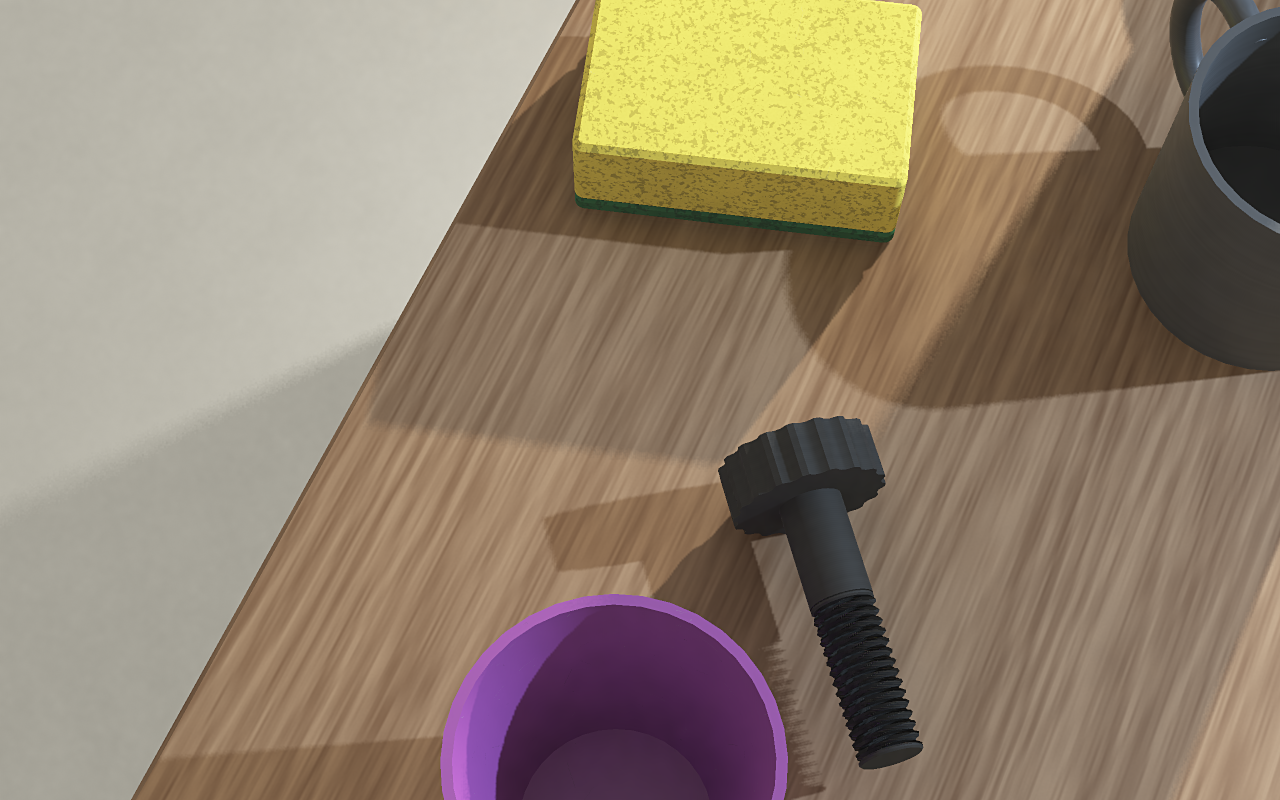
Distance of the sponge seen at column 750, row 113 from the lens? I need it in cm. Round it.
It's about 66 centimeters away.
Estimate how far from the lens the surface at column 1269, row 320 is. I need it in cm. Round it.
64 centimeters or so.
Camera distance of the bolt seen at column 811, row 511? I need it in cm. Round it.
Its depth is about 61 centimeters.
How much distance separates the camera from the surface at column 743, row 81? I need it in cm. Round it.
Looks like 67 centimeters.
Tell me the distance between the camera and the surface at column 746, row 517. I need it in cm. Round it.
It's 62 centimeters away.
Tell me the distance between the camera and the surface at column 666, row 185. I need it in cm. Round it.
Close to 67 centimeters.
